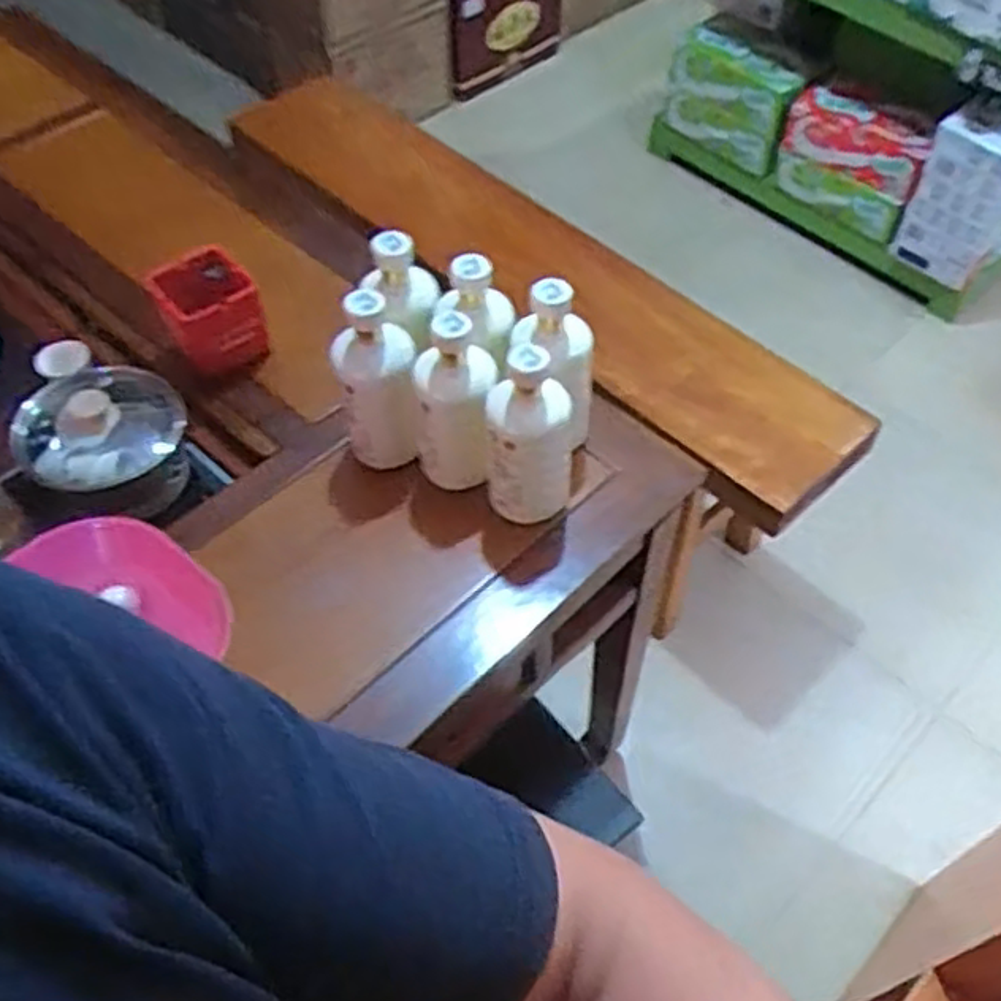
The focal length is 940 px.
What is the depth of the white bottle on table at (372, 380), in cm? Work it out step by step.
Edges: (357, 289), (400, 467)
Actual span ≈ 18.3 cm
Span in pixels = √((400 − 357)² + (467 − 289)²) = 183 px
Distance = focal length × actual span / span in pixels = 940 × 18.3 / 183 = 94.0 cm
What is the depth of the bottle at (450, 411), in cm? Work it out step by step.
Edges: (464, 313), (443, 490)
Actual span ≈ 17.4 cm
Span in pixels = √((464 − 443)² + (490 − 313)²) = 178 px
Distance = focal length × actual span / span in pixels = 940 × 17.4 / 178 = 91.9 cm
